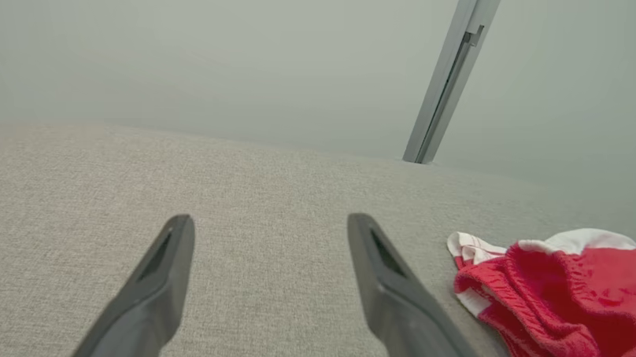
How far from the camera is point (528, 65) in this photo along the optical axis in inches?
28.60

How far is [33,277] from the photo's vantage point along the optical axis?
207 millimetres

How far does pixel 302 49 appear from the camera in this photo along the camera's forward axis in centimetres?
67.7

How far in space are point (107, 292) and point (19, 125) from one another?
0.307 meters

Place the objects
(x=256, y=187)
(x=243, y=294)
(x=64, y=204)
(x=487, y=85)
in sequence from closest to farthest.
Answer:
(x=243, y=294), (x=64, y=204), (x=256, y=187), (x=487, y=85)

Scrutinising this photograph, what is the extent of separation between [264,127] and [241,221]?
47.3 centimetres

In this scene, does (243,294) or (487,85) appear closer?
(243,294)

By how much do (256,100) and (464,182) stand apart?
41.3cm

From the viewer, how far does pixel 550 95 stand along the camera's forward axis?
75.6 centimetres

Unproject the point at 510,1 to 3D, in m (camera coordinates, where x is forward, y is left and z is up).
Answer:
(0.672, -0.316, 0.292)

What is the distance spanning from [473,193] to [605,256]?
0.150 m

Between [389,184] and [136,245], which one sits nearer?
[136,245]

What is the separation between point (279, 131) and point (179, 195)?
1.495ft

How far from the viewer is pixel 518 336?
215 mm

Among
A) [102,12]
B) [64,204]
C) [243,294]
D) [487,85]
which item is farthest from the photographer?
[487,85]

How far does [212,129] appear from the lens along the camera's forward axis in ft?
2.397

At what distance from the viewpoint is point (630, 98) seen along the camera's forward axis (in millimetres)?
763

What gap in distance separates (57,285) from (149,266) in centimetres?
17.6

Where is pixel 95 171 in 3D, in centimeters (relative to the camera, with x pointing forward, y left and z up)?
(31.9, 19.4, 0.7)

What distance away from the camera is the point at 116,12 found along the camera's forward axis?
24.32 inches

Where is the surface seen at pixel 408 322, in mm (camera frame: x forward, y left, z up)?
(72, -17, -27)

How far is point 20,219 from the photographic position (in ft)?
0.811

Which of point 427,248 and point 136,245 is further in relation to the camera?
point 427,248
